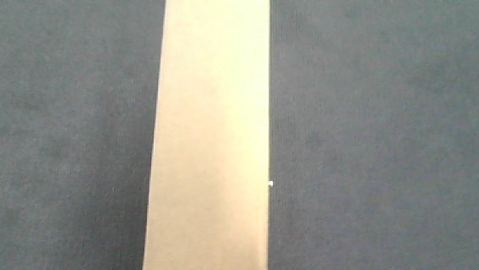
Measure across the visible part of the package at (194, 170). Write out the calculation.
Actual span ≈ 5.1 cm
Endpoints: (151, 166), (269, 177)
Span in pixels = √((269 − 151)² + (177 − 166)²) = 119 px
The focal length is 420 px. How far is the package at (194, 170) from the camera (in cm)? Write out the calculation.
Distance = focal length × actual span ÷ span in pixels = 420 × 5.1 ÷ 119 = 18.0 cm
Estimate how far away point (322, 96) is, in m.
0.382
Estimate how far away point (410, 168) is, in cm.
36.6
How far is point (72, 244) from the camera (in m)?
0.329
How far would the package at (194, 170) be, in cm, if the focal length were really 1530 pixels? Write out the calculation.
Distance = focal length × actual span ÷ span in pixels = 1530 × 5.1 ÷ 119 = 65.6 cm
